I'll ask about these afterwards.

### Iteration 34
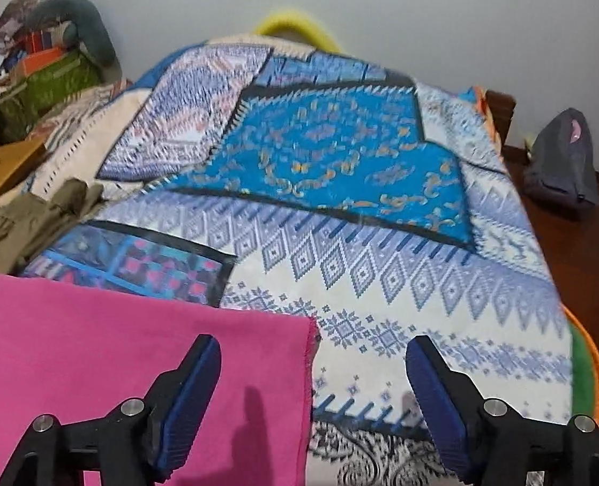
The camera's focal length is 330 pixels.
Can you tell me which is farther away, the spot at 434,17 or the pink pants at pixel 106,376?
the spot at 434,17

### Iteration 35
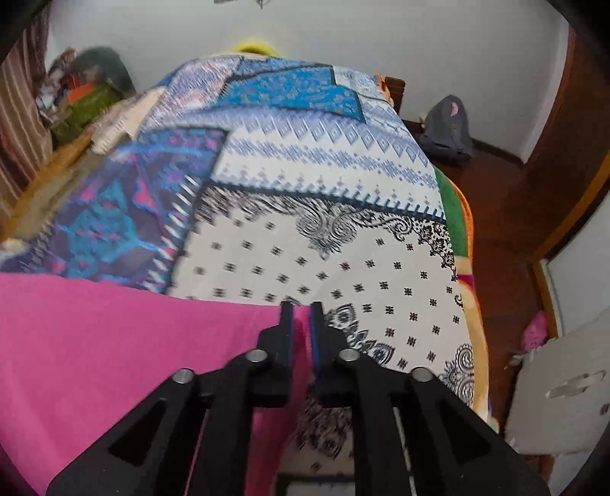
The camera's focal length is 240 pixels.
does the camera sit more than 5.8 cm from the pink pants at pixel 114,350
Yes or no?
yes
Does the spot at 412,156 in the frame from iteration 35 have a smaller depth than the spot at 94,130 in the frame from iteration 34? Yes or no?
yes
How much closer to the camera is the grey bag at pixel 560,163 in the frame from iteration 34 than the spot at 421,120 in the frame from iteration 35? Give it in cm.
27.6 cm

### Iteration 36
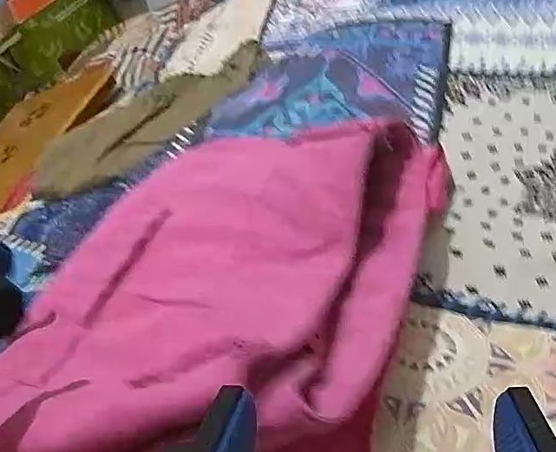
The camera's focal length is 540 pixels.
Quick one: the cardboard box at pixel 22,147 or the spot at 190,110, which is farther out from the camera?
the cardboard box at pixel 22,147
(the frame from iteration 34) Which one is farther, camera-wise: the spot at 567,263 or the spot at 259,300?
the spot at 567,263
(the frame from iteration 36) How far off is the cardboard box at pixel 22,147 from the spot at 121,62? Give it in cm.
33.7 cm
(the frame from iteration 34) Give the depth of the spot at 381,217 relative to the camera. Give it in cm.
23.4 cm
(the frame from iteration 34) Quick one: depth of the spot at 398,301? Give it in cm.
20.0 cm
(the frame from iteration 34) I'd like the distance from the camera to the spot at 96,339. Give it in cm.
16.9 cm
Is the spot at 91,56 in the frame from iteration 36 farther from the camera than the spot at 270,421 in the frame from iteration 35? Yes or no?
yes
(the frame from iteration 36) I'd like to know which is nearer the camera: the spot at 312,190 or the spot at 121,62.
the spot at 312,190
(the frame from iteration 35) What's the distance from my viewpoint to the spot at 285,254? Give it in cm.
17.5 cm
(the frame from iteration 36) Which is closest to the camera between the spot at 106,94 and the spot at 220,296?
the spot at 220,296
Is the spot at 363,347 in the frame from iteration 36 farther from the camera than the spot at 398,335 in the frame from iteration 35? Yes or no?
yes
